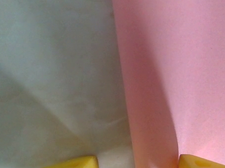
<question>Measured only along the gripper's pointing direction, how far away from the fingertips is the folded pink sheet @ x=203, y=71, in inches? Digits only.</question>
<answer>0.8</answer>
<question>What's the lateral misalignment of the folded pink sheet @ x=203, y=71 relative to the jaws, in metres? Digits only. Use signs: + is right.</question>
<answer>0.032</answer>
